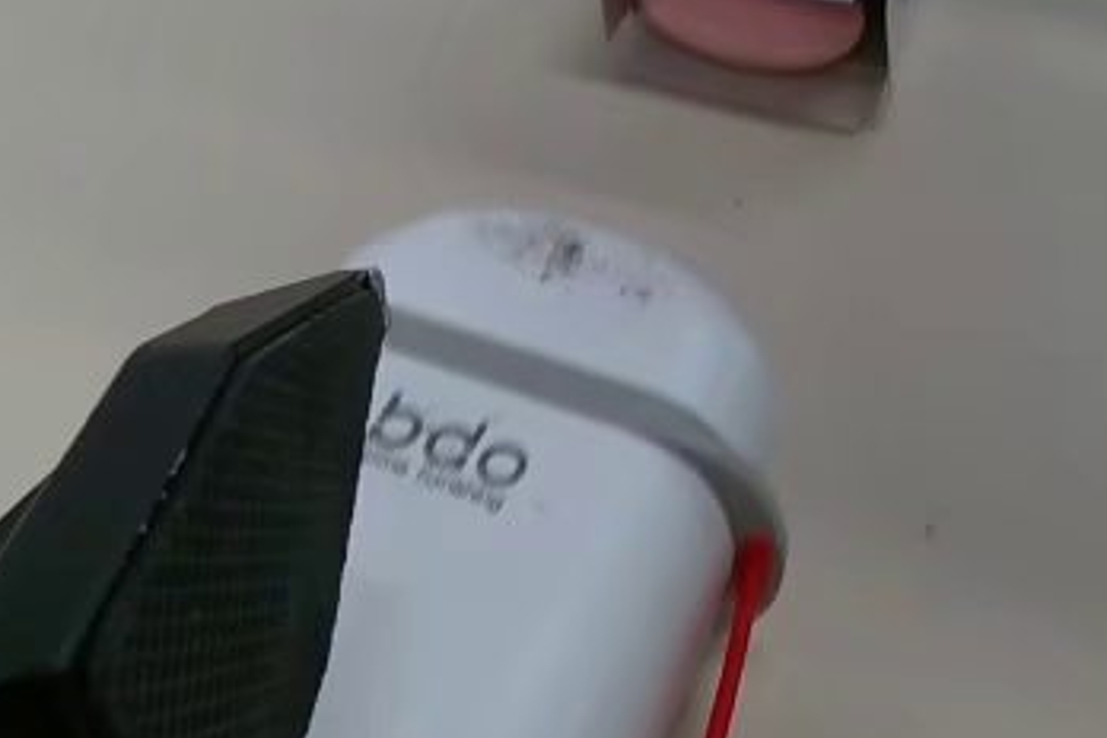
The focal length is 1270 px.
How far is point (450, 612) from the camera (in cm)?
12.2
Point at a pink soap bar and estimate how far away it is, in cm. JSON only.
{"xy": [761, 20], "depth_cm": 24.8}
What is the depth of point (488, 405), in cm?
14.3
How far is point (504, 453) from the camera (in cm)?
13.8
